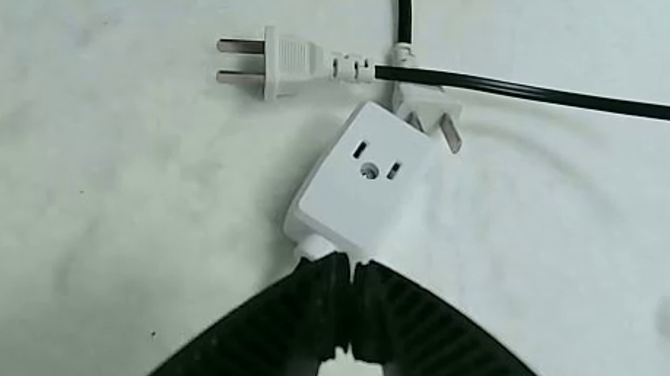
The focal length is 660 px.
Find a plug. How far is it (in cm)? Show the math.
Location: (346, 207)
Edges: (315, 166), (398, 216)
Size in pixels = √((398 - 315)² + (216 - 166)²) = 97 px
Actual size ≈ 3.1 cm
Depth = focal length · actual size / size in pixels = 660 · 3.1 / 97 = 21.1 cm
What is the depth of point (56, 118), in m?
0.221
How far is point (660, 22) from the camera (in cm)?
33.1
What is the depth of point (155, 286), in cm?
20.3
